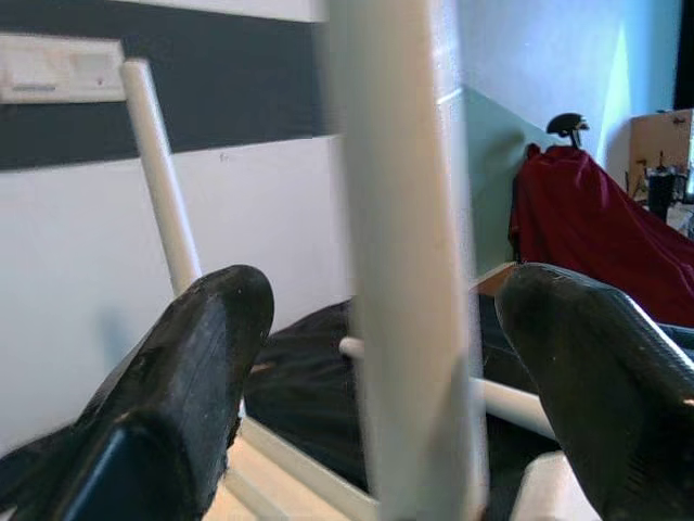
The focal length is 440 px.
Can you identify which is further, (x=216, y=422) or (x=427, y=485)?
(x=427, y=485)

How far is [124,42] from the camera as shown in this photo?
0.596m

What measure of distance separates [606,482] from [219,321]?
6.7 centimetres

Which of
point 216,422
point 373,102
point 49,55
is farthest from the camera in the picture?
point 49,55

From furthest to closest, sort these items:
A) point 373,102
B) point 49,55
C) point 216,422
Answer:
point 49,55 > point 373,102 > point 216,422

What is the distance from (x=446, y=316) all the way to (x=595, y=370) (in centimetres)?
2.9

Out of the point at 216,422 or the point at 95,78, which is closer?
the point at 216,422

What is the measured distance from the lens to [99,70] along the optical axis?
0.578 metres

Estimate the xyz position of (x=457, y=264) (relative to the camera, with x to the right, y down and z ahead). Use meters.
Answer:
(0.023, 0.002, 0.094)

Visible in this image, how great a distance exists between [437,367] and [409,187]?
0.038m

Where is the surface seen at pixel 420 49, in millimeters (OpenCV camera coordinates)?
(14, -42, 89)

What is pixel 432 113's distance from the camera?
9.2cm

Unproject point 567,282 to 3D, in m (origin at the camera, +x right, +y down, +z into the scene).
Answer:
(0.041, 0.005, 0.082)

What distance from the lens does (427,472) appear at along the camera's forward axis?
93mm

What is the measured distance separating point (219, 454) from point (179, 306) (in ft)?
0.083

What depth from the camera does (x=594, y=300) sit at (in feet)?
0.243

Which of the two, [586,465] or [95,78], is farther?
[95,78]

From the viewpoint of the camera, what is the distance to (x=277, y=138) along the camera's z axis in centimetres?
79.5

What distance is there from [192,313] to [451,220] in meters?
0.055

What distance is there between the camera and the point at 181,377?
0.062 metres

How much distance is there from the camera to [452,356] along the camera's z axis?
91mm

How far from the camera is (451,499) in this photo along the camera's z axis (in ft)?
0.306
